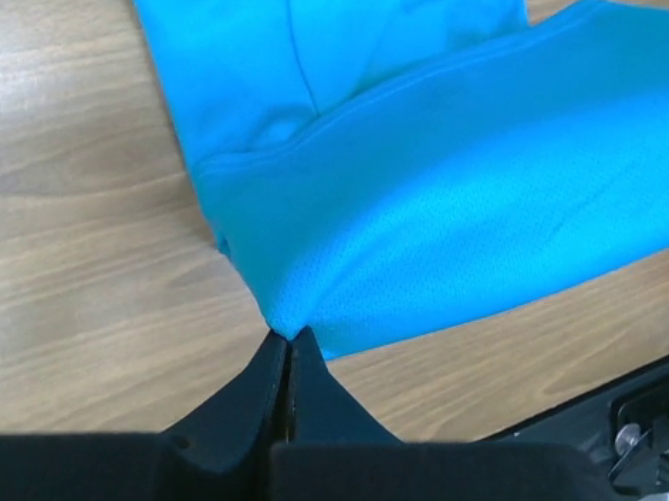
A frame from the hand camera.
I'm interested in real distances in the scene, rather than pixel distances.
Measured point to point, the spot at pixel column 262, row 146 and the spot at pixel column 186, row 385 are 14 cm apart.
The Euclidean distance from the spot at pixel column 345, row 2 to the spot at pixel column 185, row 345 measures 20 cm.
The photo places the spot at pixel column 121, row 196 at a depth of 27 cm.
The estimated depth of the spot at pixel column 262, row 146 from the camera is 28 cm.
